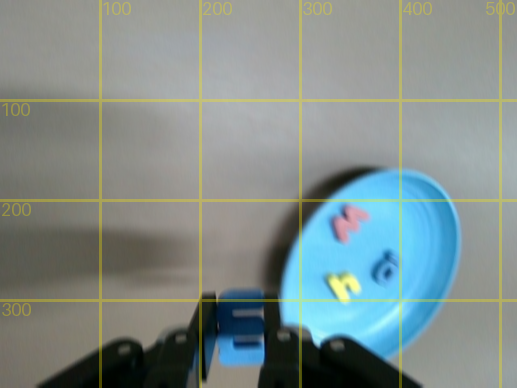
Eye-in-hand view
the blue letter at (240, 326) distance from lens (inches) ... 5.5
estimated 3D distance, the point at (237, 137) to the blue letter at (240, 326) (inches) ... 5.3
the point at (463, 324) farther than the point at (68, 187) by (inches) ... 7.7
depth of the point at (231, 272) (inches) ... 9.9
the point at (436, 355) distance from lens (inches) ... 15.2
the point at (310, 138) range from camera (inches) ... 9.8
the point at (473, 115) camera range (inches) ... 12.2
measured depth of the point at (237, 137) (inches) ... 8.9
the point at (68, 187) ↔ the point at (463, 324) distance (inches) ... 18.0
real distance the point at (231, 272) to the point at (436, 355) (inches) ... 12.1
